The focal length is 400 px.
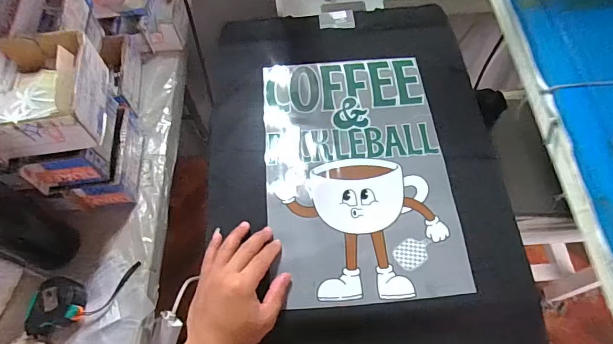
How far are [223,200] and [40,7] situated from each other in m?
0.46

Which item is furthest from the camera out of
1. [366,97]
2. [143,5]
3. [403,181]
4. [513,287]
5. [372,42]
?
[143,5]

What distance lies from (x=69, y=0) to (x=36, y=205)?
0.32 m

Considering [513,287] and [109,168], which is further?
[109,168]

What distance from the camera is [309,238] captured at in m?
0.52

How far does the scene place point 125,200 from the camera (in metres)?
0.69

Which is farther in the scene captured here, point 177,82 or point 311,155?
point 177,82

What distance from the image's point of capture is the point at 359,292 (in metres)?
0.48

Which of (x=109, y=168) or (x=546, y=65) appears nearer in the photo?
(x=546, y=65)

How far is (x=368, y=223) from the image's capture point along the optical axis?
522mm

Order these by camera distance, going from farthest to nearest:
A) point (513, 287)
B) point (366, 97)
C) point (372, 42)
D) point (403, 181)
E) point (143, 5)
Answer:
point (143, 5)
point (372, 42)
point (366, 97)
point (403, 181)
point (513, 287)

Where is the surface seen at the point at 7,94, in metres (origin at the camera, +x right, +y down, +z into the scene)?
(-0.426, -0.111, 0.572)

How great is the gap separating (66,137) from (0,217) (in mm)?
159

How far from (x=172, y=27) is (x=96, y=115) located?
12.99 inches

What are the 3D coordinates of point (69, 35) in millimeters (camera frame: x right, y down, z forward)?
(-334, -192, 566)

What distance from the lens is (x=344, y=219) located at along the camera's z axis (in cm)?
52.6

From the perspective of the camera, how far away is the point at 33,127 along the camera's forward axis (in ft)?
1.67

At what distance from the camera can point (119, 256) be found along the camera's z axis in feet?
2.13

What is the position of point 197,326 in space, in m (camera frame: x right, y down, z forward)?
(-0.118, 0.168, 0.434)

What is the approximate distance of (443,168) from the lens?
553 mm

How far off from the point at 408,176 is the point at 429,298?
162 millimetres

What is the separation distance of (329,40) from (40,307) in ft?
2.00

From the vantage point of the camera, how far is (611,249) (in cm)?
38.5
